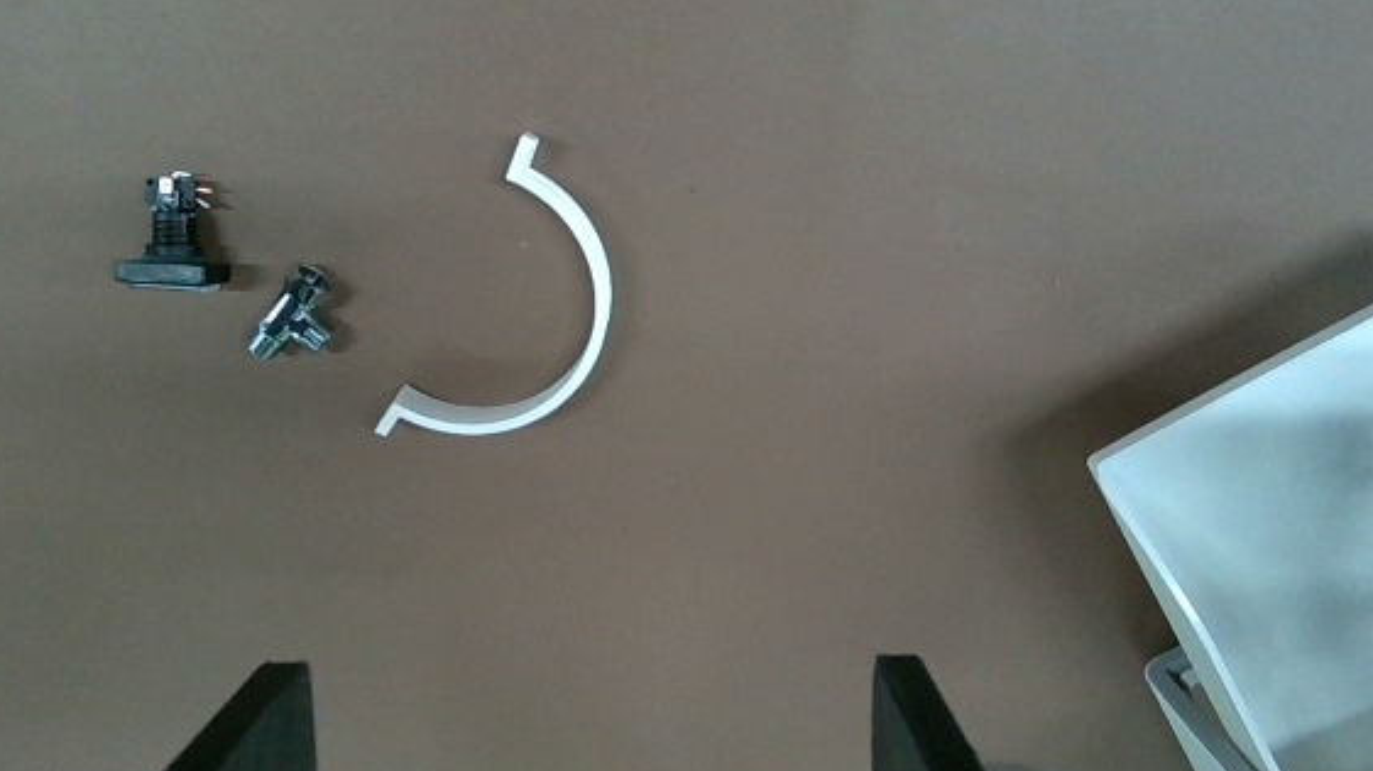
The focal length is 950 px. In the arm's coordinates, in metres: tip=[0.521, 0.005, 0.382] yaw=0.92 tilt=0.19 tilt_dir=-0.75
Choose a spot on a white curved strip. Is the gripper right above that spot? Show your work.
White curved strip: at (414, 407)
Where the gripper would land: (652, 240)
Offset right in the image: about -0.143 m
Offset up in the image: about -0.093 m
Image right, in the arm's axes = (cos(yaw), sin(yaw)) = (cos(0.92), sin(0.92)) = (0.606, 0.796)
Image up, in the arm's axes = (-sin(yaw), cos(yaw)) = (-0.796, 0.606)
Move = offset right * image right + offset up * image up = -0.143 * (0.606, 0.796) + (-0.093) * (-0.796, 0.606) = (-0.013, -0.170) m
New position = tip + move = (0.521, 0.005) + (-0.013, -0.170) = (0.508, -0.165) m
Distance to move = sqrt((-0.013)^2 + (-0.170)^2) = 0.170 m
Lined up (within 0.02 m)? 0.170 >= 0.02, so no
